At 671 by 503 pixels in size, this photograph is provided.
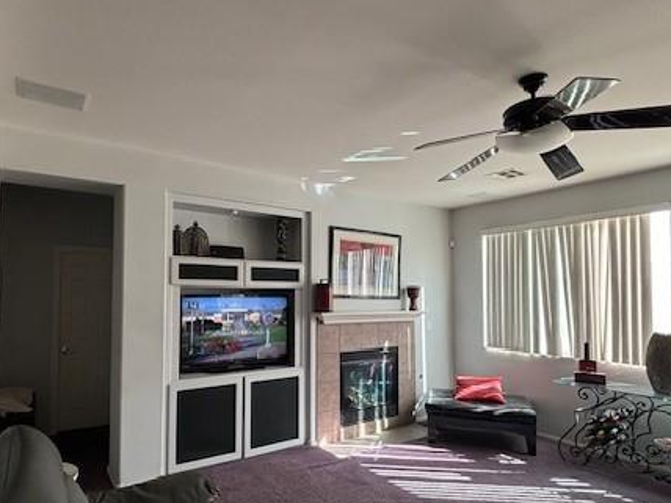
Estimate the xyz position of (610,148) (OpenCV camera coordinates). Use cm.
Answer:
(201, -74, 356)

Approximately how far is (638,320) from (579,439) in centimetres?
124

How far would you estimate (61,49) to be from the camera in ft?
6.54

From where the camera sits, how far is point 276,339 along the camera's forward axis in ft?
13.6

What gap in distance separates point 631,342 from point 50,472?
4573 millimetres

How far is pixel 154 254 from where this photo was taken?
3.36m

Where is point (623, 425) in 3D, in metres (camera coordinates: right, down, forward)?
(2.41, 1.49, 3.89)

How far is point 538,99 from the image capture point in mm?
2224

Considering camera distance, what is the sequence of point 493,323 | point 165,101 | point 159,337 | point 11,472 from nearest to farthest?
point 11,472, point 165,101, point 159,337, point 493,323

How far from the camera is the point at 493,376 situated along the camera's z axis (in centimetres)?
517

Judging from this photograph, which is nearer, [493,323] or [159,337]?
[159,337]

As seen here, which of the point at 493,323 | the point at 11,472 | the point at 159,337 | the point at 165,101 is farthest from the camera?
the point at 493,323

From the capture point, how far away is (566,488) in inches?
133

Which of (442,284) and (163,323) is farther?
(442,284)

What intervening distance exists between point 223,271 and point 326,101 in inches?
70.9

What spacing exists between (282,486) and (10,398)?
2.54 m

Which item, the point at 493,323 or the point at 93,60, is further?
the point at 493,323

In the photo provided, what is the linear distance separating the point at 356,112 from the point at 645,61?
4.58ft

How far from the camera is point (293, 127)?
2.98 meters

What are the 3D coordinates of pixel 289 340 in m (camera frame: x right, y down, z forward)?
(-0.46, 0.87, 4.22)

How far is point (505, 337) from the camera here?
5.16m

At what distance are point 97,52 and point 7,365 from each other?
138 inches

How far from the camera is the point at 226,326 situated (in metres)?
3.84
